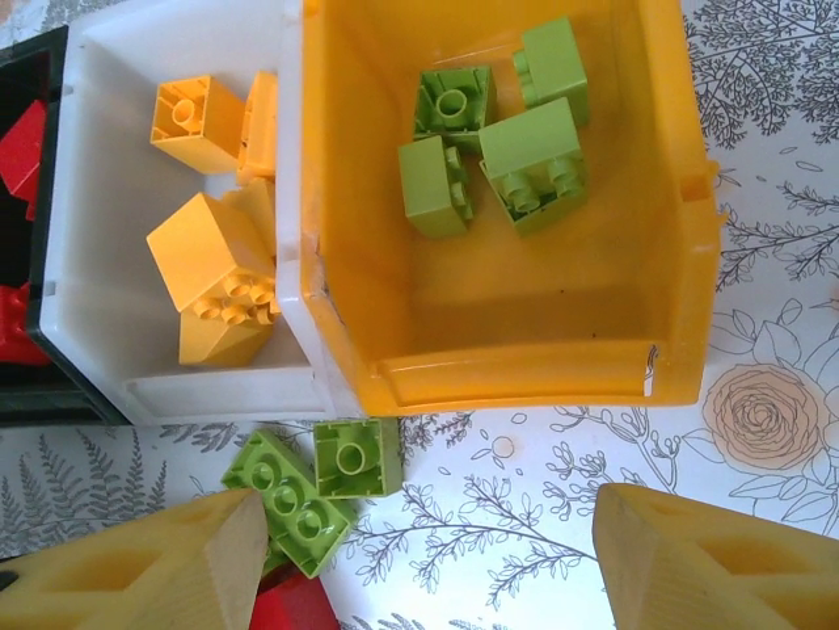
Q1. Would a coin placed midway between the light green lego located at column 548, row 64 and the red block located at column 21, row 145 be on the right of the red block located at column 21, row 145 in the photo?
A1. Yes.

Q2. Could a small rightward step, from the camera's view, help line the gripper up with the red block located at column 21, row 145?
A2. No.

